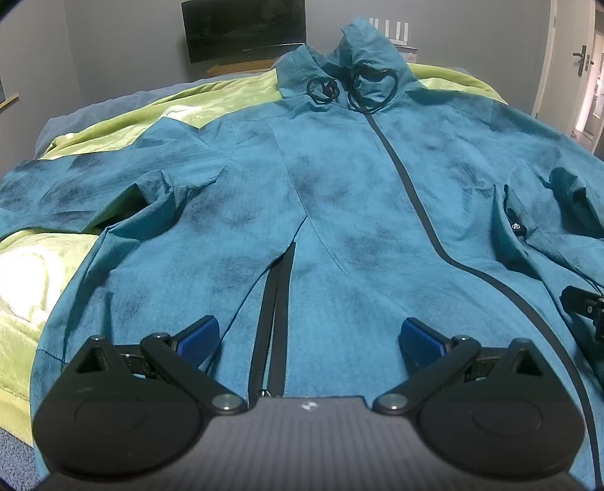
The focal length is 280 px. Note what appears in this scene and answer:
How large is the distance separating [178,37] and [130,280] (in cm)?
205.9

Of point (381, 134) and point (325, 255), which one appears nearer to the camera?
point (325, 255)

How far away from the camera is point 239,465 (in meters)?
0.042

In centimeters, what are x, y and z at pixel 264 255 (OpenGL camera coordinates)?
(-3.6, -0.2, -25.1)

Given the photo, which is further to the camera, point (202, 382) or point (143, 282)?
point (143, 282)

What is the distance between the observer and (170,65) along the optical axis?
1.524 metres

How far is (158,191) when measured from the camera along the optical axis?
280mm

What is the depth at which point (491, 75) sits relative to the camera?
151.2 centimetres

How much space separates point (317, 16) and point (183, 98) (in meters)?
1.407

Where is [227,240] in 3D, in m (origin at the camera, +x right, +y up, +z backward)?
(-0.074, 0.012, -0.263)

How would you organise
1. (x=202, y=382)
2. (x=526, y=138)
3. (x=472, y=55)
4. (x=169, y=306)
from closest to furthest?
(x=202, y=382) → (x=169, y=306) → (x=526, y=138) → (x=472, y=55)

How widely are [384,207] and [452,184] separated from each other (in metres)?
0.122

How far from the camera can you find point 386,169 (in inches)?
14.47

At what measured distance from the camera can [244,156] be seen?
379 mm

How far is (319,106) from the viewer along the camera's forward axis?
0.495 metres

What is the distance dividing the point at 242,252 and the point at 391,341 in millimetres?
149

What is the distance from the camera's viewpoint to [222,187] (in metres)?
0.326

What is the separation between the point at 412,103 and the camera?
47.6cm

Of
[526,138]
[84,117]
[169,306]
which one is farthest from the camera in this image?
[84,117]

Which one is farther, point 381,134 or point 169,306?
point 381,134

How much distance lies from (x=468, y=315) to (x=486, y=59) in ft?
7.717

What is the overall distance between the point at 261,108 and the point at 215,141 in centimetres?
13.5

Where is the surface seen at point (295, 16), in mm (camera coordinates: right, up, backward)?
(-61, 1460, -1281)
